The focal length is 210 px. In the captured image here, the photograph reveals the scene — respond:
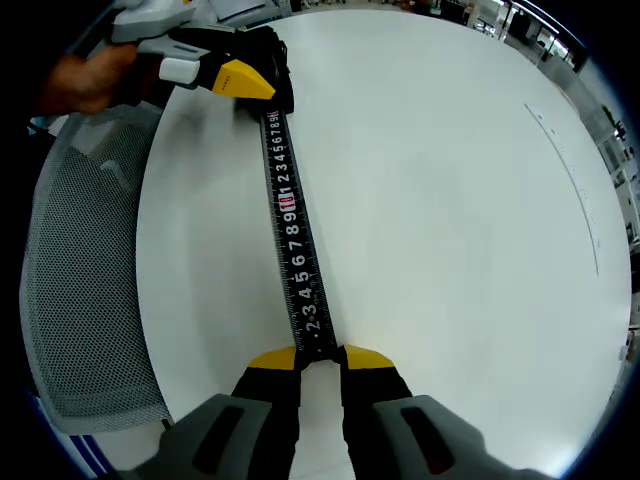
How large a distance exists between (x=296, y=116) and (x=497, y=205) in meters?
0.197

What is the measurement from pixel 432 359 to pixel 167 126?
38.7 cm

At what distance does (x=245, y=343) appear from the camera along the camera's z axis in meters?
0.130

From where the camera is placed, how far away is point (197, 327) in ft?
0.443

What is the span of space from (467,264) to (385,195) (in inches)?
3.12

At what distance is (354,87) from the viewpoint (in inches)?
6.77

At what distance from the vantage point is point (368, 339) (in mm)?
124

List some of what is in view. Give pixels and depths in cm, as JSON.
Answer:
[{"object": "blade", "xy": [291, 230], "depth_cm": 12.8}]

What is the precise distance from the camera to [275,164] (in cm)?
13.9

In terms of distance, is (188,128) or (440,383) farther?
(188,128)

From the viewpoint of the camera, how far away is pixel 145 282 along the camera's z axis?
0.486 ft

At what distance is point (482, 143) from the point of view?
0.147 m

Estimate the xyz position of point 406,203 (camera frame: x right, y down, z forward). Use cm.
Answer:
(5.9, -3.1, 14.0)

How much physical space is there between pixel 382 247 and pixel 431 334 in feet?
0.226

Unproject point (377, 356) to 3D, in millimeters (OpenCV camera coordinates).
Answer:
(26, 53, 90)

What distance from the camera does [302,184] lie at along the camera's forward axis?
151mm

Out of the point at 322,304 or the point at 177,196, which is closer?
the point at 322,304

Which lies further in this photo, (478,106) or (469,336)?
(478,106)
